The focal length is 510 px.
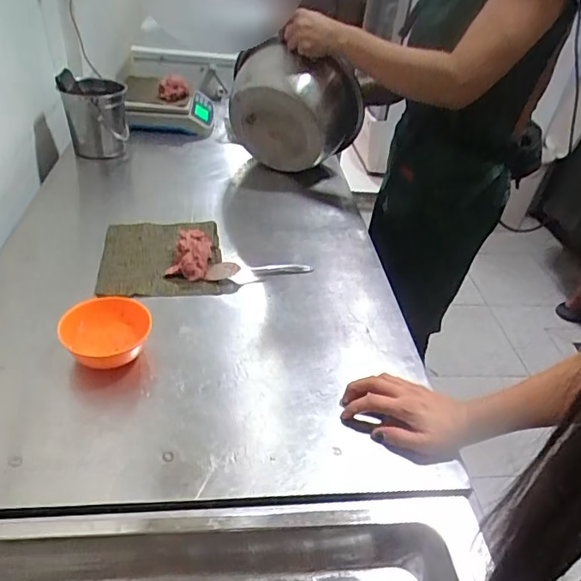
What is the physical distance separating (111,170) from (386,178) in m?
0.590

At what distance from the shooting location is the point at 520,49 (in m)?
0.832

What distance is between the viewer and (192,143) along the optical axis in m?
1.179

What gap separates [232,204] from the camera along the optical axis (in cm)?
96.6

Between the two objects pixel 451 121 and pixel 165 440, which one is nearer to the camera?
pixel 165 440

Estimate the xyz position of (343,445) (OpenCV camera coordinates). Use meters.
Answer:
(0.058, 0.170, 0.558)

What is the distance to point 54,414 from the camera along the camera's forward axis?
1.834 feet

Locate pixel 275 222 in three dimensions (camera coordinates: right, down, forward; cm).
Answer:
(-2.7, -12.4, 92.0)

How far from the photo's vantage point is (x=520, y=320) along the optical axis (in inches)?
84.83

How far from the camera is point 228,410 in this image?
0.585m

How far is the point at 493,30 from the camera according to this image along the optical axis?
0.812m

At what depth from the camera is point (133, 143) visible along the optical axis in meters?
1.160

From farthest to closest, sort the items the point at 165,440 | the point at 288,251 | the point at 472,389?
1. the point at 472,389
2. the point at 288,251
3. the point at 165,440

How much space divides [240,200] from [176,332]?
15.08 inches

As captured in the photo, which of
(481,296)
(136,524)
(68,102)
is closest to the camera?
(136,524)

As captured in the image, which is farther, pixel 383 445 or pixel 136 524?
pixel 383 445

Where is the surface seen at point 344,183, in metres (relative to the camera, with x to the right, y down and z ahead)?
(0.115, -0.230, 1.093)

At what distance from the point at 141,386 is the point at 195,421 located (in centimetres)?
8.8

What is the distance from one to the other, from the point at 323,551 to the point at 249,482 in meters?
0.096

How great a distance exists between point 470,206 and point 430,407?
2.038 ft

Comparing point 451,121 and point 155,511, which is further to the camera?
point 451,121

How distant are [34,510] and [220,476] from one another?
6.75 inches

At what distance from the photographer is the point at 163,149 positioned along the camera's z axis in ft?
3.904
